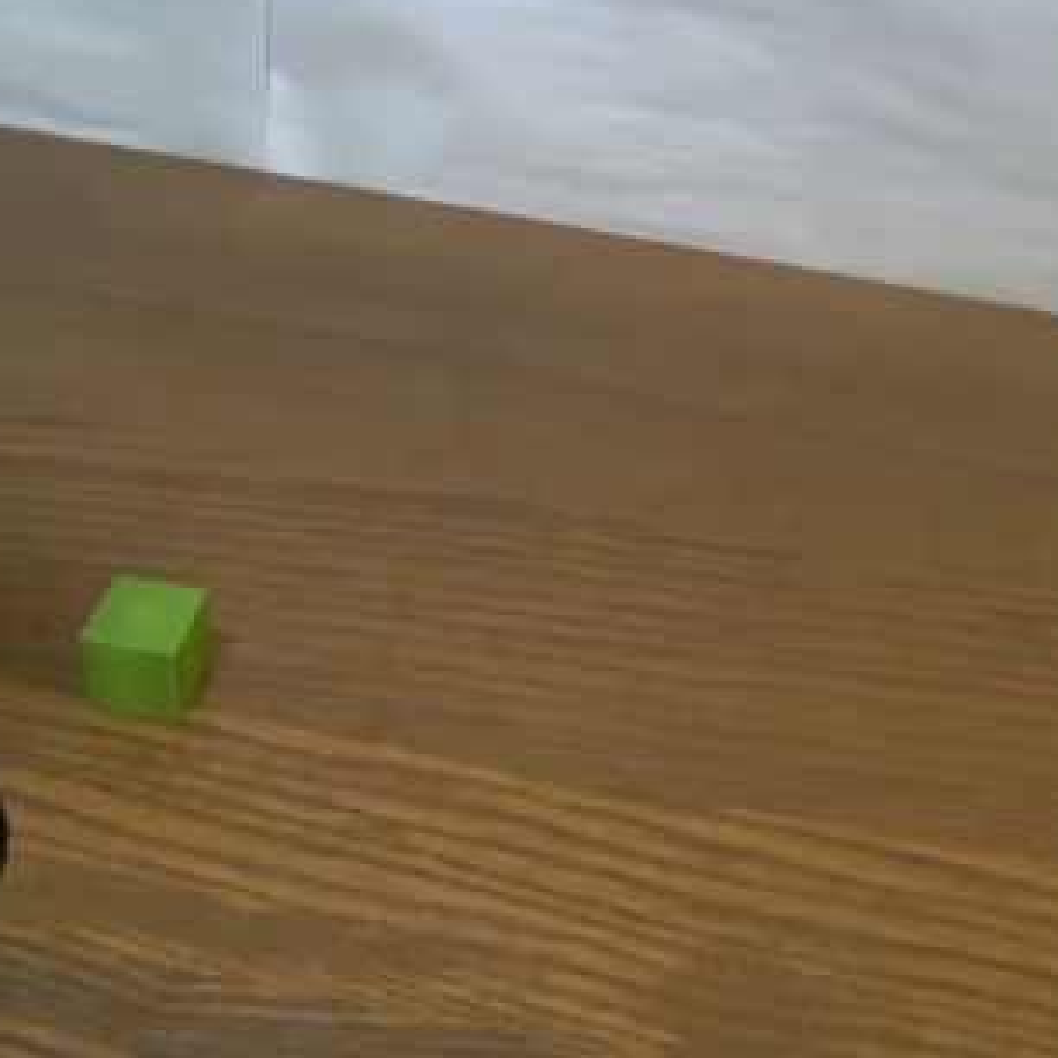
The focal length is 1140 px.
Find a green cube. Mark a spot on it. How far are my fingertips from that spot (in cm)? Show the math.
Where the fingertips would meet: pixel (551, 796), depth ~ 9.9 cm
Green cube: pixel (143, 637), depth ~ 30.6 cm
Ahead = object depth - fingertip depth = 30.6 - 9.9 = 20.7 cm
Right of the fingertips ~ -11.0 cm
Down from the fingertips ~ 2.1 cm
Distance = sqrt(ahead**2 + right**2 + down**2) = sqrt(20.7**2 + (-11.0)**2 + 2.1**2) = 23.5 cm
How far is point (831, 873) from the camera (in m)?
0.299
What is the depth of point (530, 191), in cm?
63.5
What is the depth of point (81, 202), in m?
0.577
